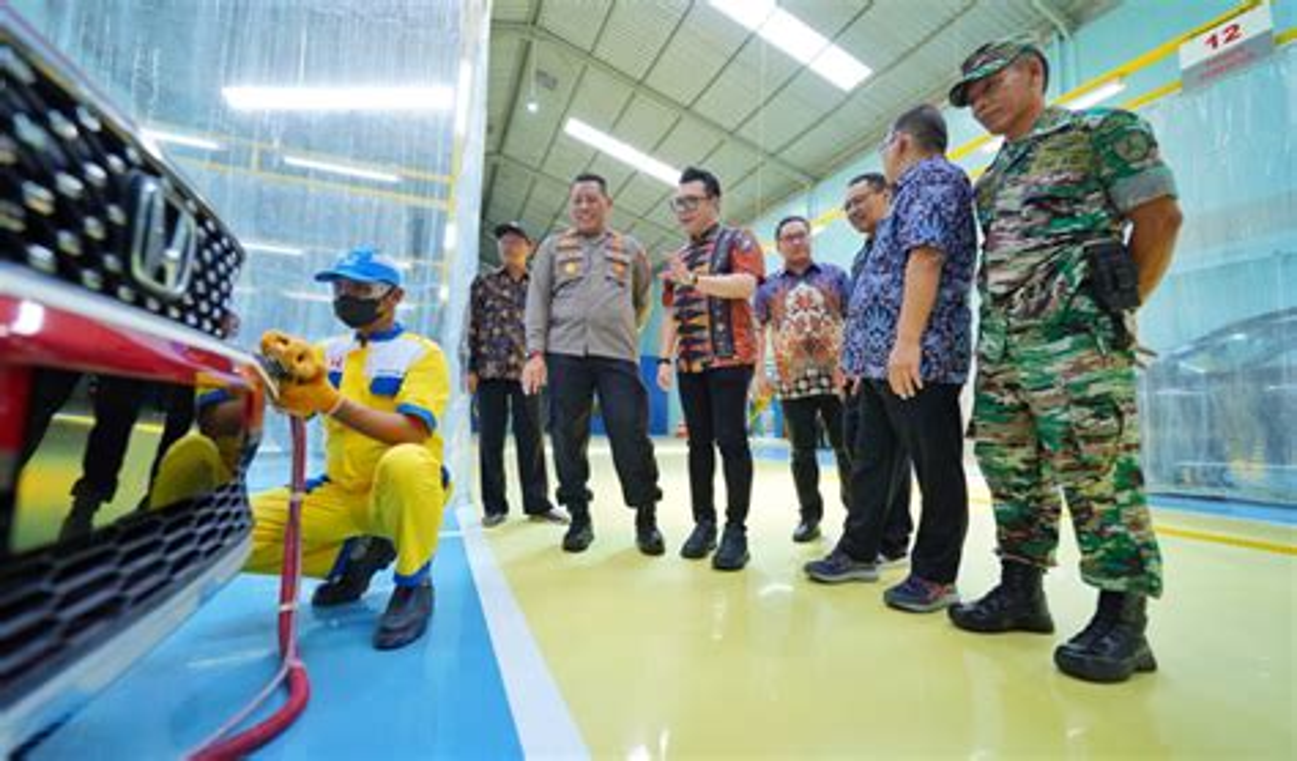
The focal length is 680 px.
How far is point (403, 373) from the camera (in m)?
2.02
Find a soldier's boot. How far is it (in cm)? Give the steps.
Pixel: (1008, 603)
Endpoints: (953, 622), (1043, 592)
Span in pixels = sqrt((1043 - 953)**2 + (622 - 592)**2) = 95 px
Real span ~ 27.3 cm
Distance from the camera = focal length * real span / span in pixels = 680 * 27.3 / 95 = 195.4 cm
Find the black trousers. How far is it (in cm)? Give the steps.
Pixel: (931, 469)
Endpoints: (885, 381), (918, 576)
Span in pixels = sqrt((918 - 885)**2 + (576 - 381)**2) = 198 px
Real span ~ 62.4 cm
Distance from the camera = focal length * real span / span in pixels = 680 * 62.4 / 198 = 214.3 cm
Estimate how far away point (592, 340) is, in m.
2.86
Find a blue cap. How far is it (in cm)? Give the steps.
Pixel: (362, 269)
Endpoints: (316, 275), (398, 269)
Span in pixels = sqrt((398 - 316)**2 + (275 - 269)**2) = 82 px
Real span ~ 23.6 cm
Distance from the camera = focal length * real span / span in pixels = 680 * 23.6 / 82 = 195.7 cm
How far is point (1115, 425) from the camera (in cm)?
169.5
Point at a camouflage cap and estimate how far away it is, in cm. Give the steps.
Pixel: (991, 64)
Endpoints: (950, 91), (1027, 39)
Span in pixels = sqrt((1027 - 950)**2 + (91 - 39)**2) = 93 px
Real span ~ 26.2 cm
Distance from the camera = focal length * real span / span in pixels = 680 * 26.2 / 93 = 191.6 cm
